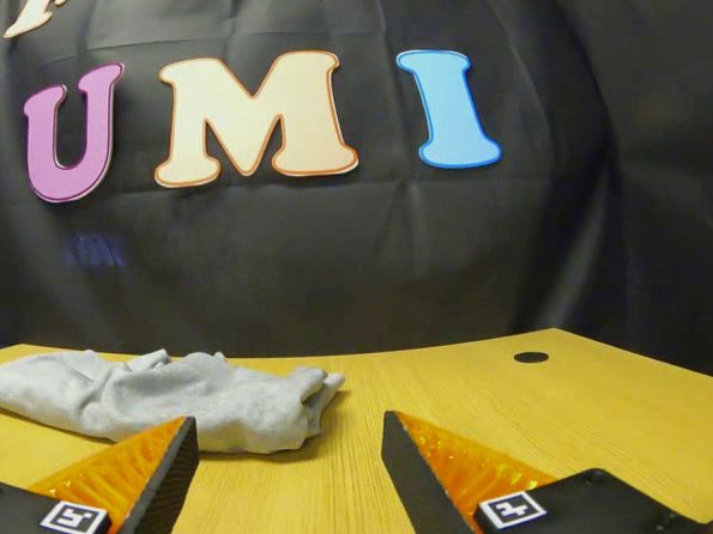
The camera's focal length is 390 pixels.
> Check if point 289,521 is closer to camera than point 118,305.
yes
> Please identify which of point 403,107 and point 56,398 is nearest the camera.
point 56,398
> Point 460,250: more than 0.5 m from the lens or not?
yes
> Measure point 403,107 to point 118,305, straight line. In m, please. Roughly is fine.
0.70 m
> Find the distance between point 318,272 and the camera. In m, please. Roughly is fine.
0.67 m
